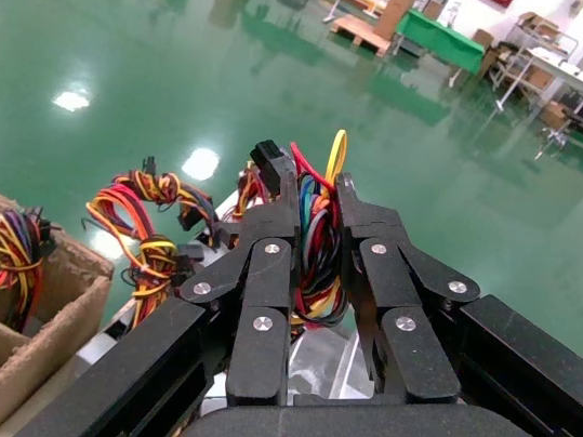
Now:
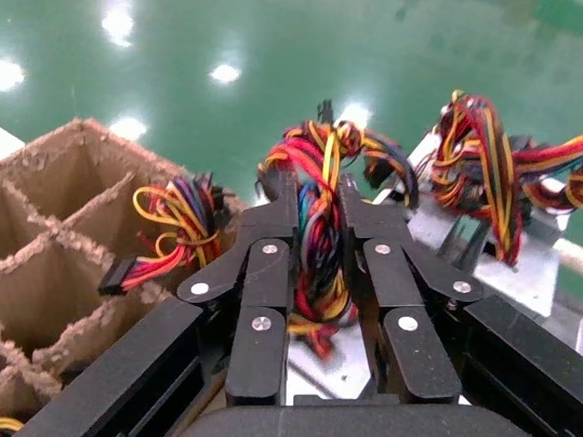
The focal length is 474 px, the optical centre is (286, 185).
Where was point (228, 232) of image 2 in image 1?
[52, 260]
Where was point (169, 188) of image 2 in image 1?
out of view
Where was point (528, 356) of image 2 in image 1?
on the gripper
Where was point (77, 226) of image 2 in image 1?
out of view
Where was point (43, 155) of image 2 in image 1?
out of view
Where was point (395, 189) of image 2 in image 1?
[203, 233]
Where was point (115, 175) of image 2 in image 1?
out of view
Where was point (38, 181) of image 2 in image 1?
out of view
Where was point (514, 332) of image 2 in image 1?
on the gripper
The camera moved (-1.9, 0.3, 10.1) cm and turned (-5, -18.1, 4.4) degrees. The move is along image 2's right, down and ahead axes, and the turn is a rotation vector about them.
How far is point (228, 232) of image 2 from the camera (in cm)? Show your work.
Same point in image 1: (52, 260)
Lens distortion: small
With the camera's turn undone = (52, 260) rotated by (5, 18.1, -4.4) degrees = (223, 223)
Shift in y = 223 - 232 = -9 px, too small to triangulate
Depth ~ 42.1 cm
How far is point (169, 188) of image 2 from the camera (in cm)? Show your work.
Same point in image 1: out of view, so can't triangulate
Depth ~ 38.3 cm
